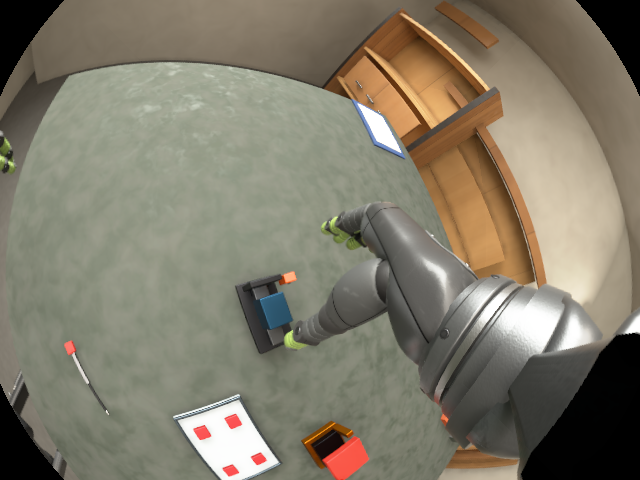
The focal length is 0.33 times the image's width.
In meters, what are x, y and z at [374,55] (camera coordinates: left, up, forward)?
(-0.498, 1.684, 1.365)

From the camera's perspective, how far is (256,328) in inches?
14.14

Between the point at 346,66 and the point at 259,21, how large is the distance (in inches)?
42.12

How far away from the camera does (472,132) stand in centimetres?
126.3

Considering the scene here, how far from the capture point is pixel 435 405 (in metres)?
0.579

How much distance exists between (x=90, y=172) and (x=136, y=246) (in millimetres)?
225

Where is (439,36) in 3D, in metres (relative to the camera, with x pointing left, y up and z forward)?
(-1.538, 2.619, 1.484)

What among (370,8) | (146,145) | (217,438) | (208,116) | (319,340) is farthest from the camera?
(370,8)

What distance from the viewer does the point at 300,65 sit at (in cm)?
204.7

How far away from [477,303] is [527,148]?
100.48 inches

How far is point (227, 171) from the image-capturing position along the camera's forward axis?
0.445 m

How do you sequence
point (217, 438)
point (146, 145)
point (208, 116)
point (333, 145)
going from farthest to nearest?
point (333, 145) > point (208, 116) > point (146, 145) > point (217, 438)

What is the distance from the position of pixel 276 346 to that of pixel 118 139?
0.594 meters

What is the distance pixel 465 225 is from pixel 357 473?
1.866m

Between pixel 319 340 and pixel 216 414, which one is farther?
pixel 216 414

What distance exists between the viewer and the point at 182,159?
0.386m

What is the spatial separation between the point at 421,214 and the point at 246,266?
85.2 centimetres

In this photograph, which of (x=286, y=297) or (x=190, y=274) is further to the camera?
(x=286, y=297)

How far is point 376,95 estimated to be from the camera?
148.0cm

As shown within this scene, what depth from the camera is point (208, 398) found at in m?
0.266

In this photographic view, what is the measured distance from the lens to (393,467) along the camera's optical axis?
0.379m

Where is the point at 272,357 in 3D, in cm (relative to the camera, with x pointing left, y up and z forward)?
(9.3, -23.1, 36.5)
